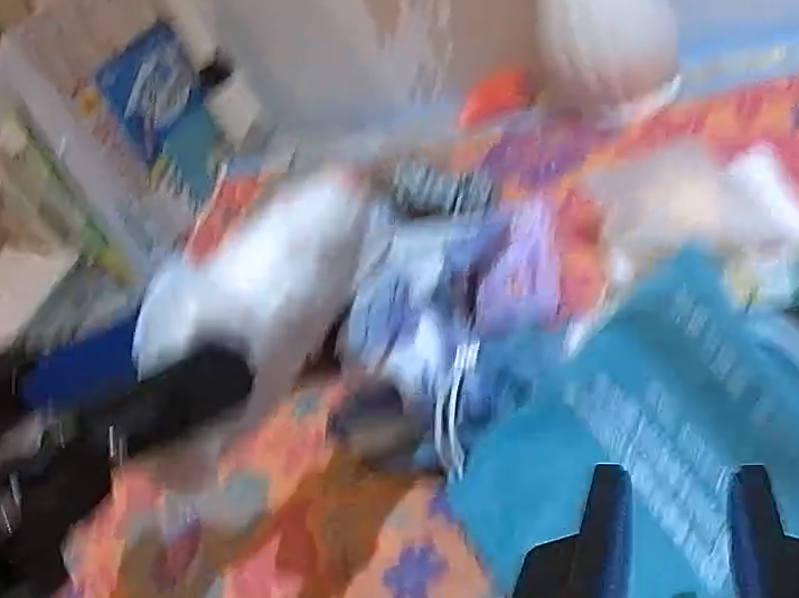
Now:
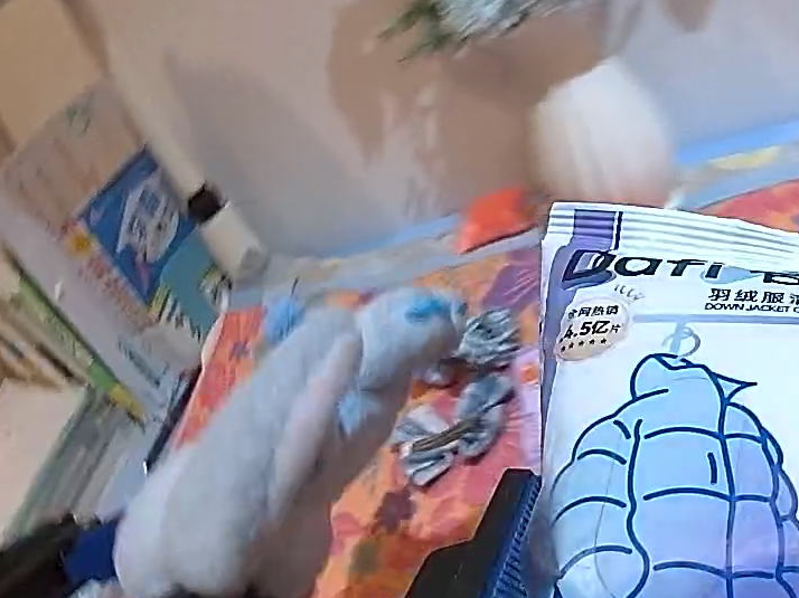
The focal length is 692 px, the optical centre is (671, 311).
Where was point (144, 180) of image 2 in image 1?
[161, 50]
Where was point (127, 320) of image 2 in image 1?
[126, 184]
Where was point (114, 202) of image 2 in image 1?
[128, 68]
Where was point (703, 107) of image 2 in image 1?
[716, 7]
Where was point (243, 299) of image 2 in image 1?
[242, 168]
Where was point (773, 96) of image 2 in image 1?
[788, 2]
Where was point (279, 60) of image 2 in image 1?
out of view
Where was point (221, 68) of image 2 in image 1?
out of view
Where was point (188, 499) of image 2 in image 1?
moved
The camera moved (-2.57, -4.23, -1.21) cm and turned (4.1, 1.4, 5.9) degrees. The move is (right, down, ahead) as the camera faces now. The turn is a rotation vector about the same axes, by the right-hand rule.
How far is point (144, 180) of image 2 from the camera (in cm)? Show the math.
In image 1: (161, 50)
Lens distortion: too large to triangulate
Depth: about 53.7 cm
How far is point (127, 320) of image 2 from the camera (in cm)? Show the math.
In image 1: (126, 184)
Lens distortion: too large to triangulate
Depth: about 52.5 cm
